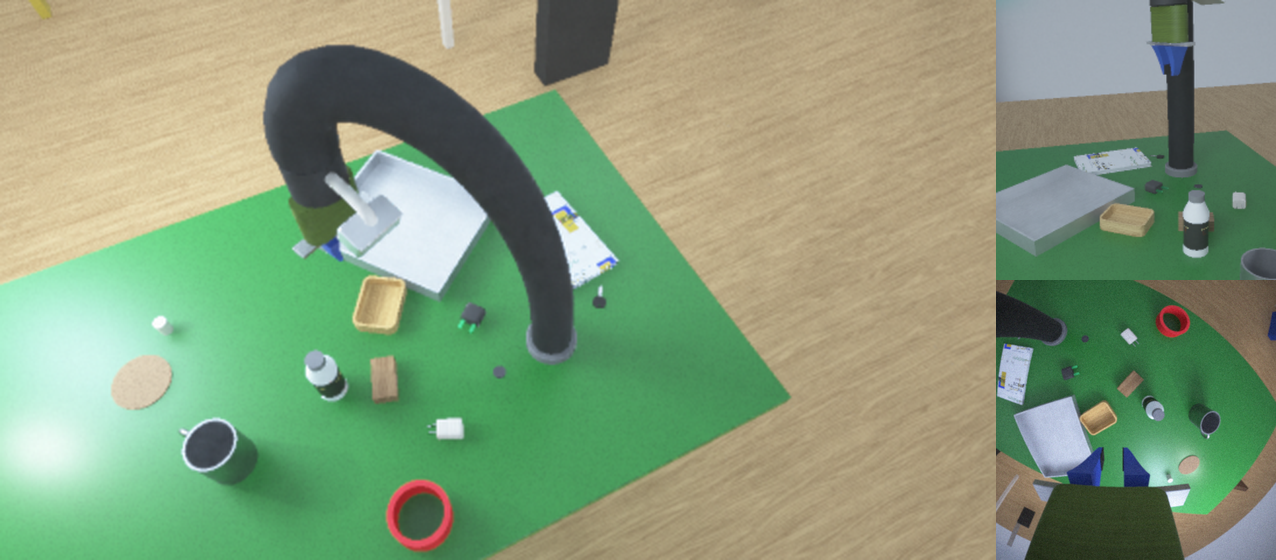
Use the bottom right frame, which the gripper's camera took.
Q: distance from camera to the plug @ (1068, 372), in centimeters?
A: 38.2 centimeters
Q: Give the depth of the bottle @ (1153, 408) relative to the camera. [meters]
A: 0.370 meters
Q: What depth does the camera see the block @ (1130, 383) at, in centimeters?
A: 41.8 centimeters
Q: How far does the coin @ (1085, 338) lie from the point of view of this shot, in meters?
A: 0.371 meters
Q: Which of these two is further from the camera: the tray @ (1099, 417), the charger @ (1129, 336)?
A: The tray
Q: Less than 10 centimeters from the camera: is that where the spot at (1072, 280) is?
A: No
